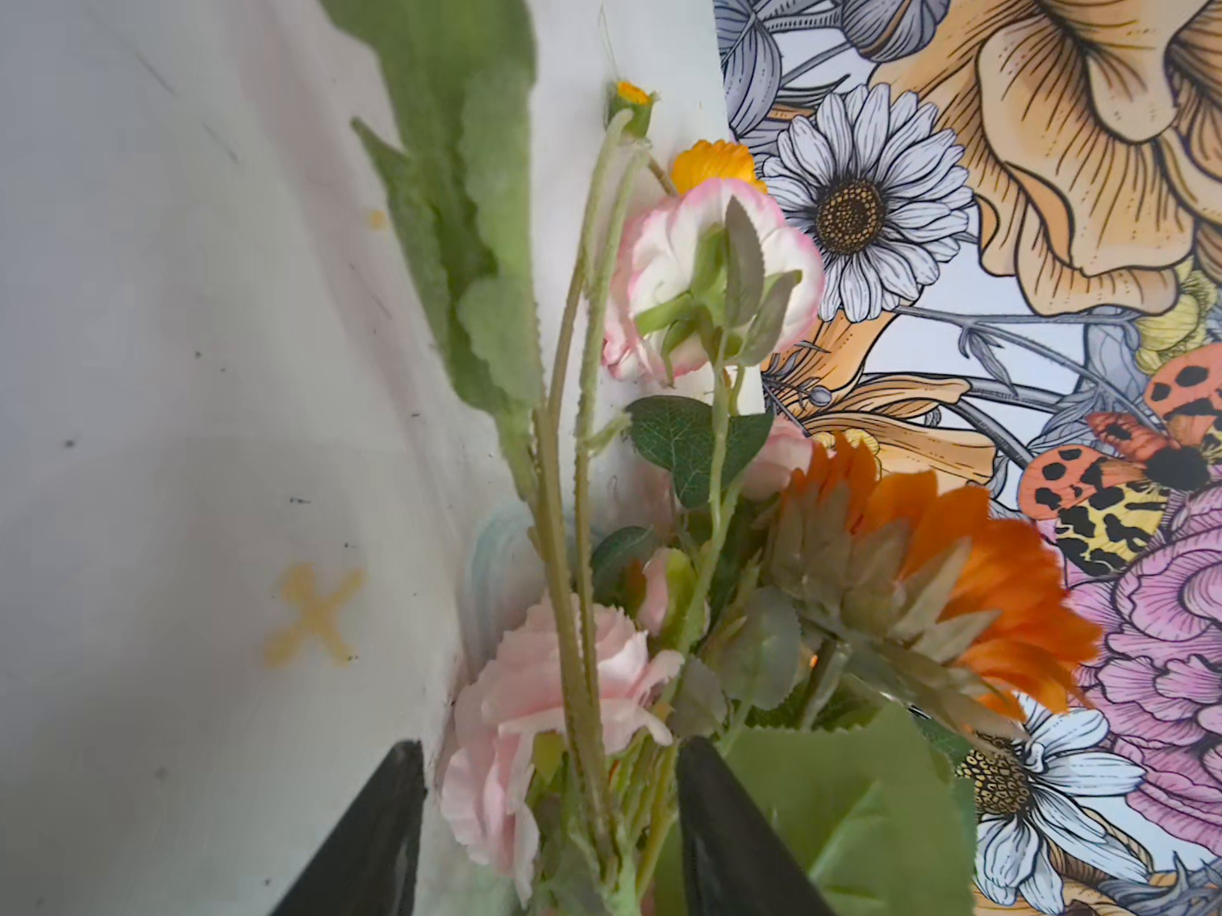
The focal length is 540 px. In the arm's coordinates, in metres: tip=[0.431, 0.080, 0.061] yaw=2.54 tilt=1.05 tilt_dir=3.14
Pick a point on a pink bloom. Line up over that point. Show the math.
Pink bloom: at (511, 694)
Spot straight below the gripper: (367, 712)
Offset right in the image ≈ 0.023 m
Offset up in the image ≈ 0.001 m
Image right, in the arm's axes = (cos(yaw), sin(yaw)) = (cos(2.54), sin(2.54)) = (-0.824, 0.566)
Image up, in the arm's axes = (-sin(yaw), cos(yaw)) = (-0.566, -0.824)
Move = offset right × image right + offset up × image up = 0.023 × (-0.824, 0.566) + 0.001 × (-0.566, -0.824) = (-0.020, 0.012) m
Goal = tip + move = (0.431, 0.080) + (-0.020, 0.012) = (0.411, 0.092) m
Length of the move = √((-0.020)² + 0.012²) = 0.023 m
Lined up before the move (within 0.02 m)? 0.023 ≥ 0.02, so no
